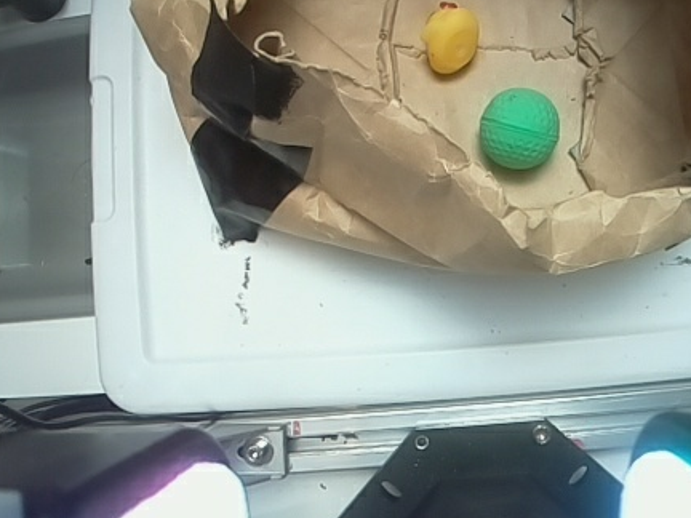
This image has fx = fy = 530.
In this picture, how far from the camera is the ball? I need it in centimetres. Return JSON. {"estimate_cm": 26.2}
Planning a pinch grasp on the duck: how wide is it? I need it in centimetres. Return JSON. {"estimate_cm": 3.1}
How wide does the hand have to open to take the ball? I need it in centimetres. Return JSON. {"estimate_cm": 3.9}
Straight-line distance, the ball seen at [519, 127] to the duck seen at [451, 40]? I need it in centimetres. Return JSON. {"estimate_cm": 6.1}
